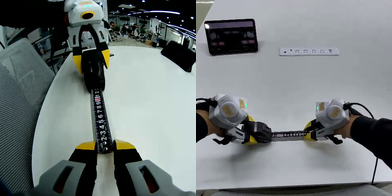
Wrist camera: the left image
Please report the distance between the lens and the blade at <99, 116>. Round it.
~14 centimeters
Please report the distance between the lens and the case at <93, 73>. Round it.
~17 centimeters
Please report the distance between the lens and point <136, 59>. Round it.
~32 centimeters
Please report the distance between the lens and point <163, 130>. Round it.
~12 centimeters
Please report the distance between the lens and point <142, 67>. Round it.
~27 centimeters
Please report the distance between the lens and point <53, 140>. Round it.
~13 centimeters
